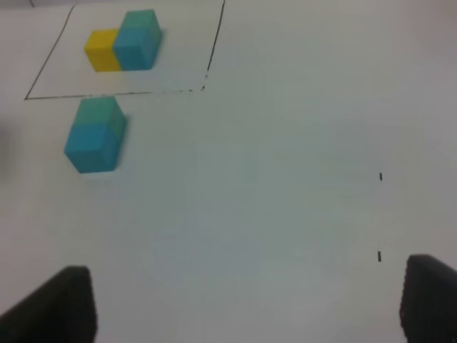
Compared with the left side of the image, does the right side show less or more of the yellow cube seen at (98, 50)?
less

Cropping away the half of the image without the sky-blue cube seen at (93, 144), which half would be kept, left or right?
left

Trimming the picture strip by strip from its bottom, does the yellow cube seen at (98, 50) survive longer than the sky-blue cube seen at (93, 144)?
yes

